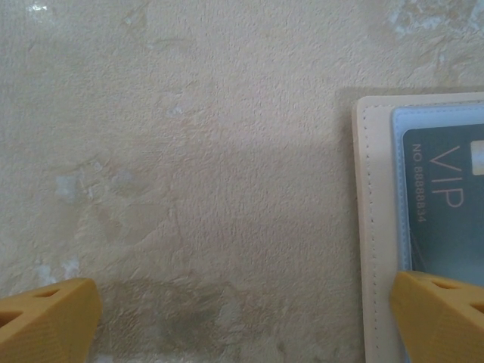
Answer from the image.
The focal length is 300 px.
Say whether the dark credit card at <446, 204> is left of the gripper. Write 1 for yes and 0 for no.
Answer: 0
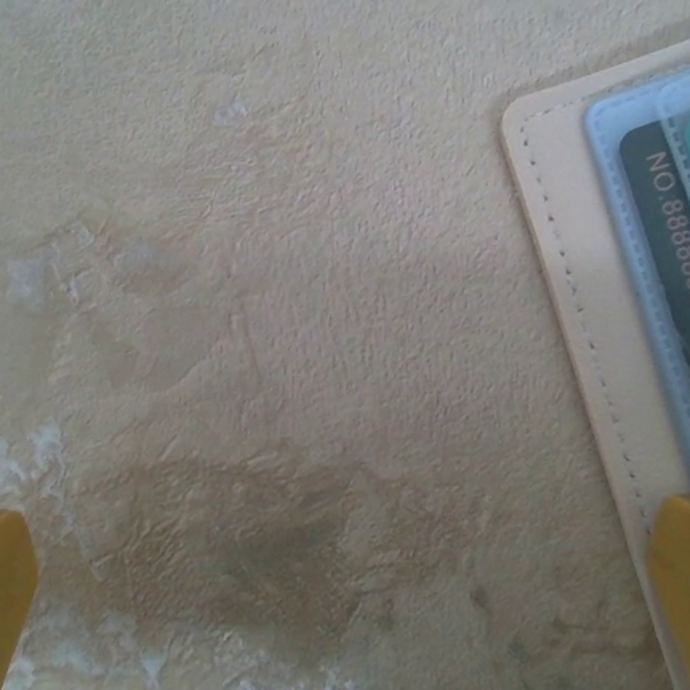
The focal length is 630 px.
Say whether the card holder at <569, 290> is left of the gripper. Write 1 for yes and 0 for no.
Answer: 0
